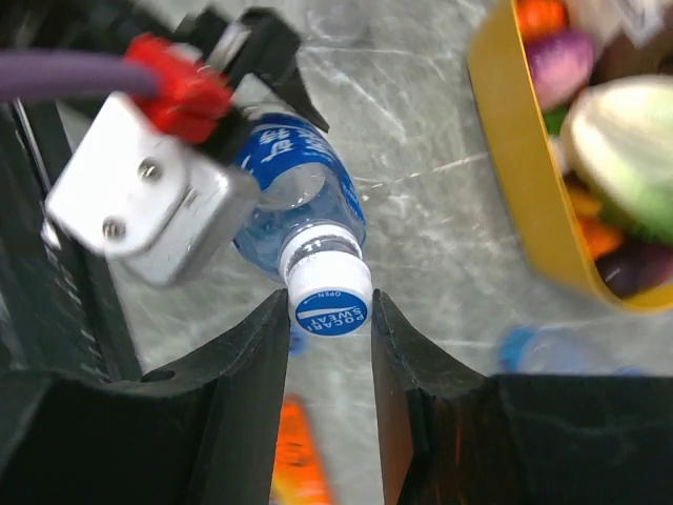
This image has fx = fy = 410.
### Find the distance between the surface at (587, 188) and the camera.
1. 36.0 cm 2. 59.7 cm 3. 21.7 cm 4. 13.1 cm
1

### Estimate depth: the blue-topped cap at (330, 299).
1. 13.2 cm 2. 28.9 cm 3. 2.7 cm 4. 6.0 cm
1

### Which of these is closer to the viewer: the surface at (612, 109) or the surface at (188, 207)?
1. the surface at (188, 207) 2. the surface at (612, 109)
1

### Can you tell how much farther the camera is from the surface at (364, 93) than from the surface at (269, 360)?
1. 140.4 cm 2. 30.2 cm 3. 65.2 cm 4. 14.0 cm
2

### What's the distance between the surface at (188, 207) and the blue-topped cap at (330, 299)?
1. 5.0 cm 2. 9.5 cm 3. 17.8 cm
1

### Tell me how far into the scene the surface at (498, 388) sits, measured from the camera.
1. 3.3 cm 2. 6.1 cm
1

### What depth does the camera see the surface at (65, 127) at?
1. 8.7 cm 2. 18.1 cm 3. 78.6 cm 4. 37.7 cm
4

